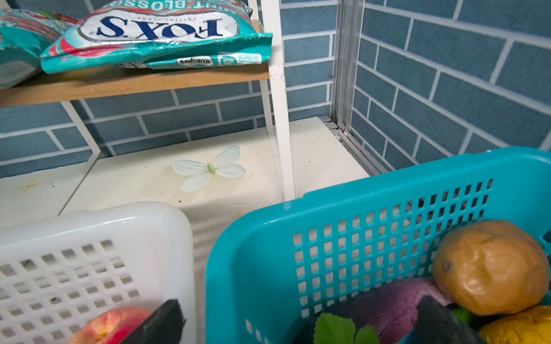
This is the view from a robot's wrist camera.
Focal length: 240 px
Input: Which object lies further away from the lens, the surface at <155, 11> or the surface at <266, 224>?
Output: surface at <155, 11>
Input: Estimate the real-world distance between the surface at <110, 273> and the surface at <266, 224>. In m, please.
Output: 0.111
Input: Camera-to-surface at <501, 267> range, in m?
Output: 0.138
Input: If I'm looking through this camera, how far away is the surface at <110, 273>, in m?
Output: 0.167
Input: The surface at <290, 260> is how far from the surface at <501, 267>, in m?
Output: 0.134
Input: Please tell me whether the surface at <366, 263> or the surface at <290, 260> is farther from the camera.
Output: surface at <366, 263>
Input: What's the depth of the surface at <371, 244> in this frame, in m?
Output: 0.168
